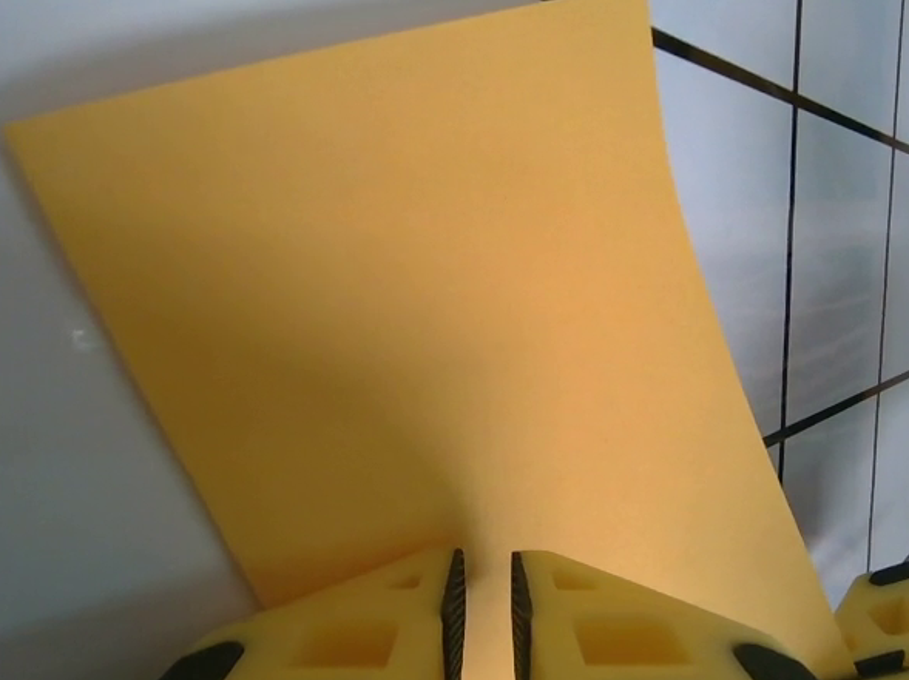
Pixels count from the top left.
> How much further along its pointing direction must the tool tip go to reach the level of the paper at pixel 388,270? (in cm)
1.4 cm
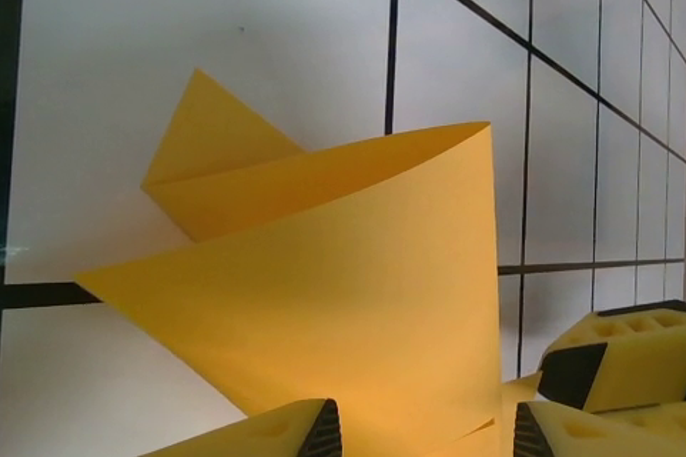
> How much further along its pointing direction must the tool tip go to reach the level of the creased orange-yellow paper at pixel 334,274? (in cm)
2.4 cm
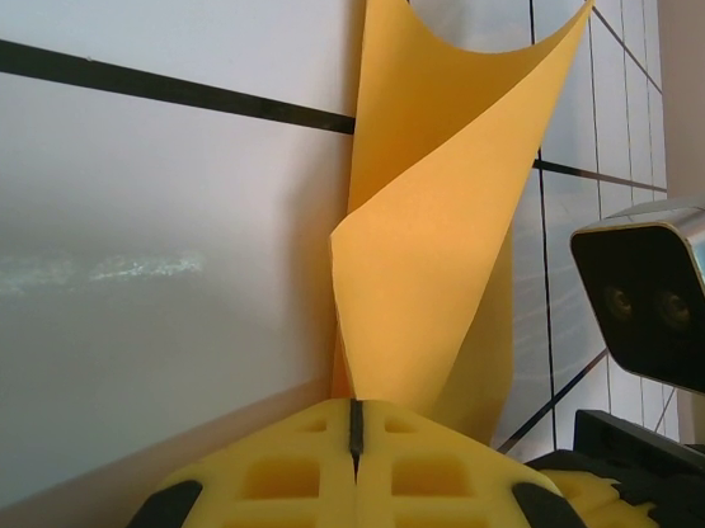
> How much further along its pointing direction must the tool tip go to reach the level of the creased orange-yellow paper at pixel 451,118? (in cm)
5.5 cm
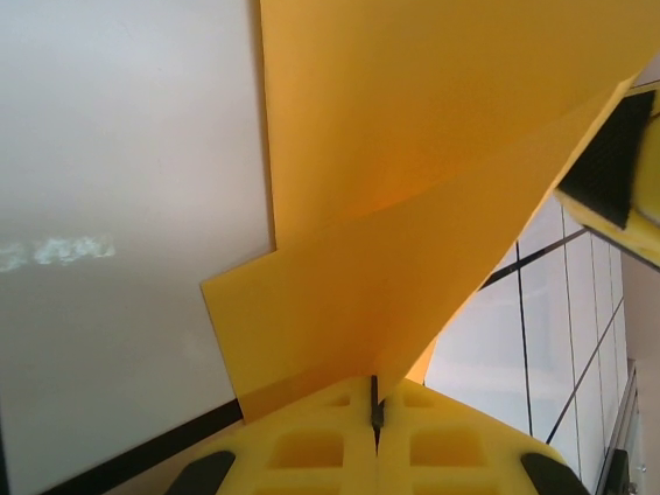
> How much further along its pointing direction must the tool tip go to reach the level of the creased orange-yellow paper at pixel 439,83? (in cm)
2.2 cm
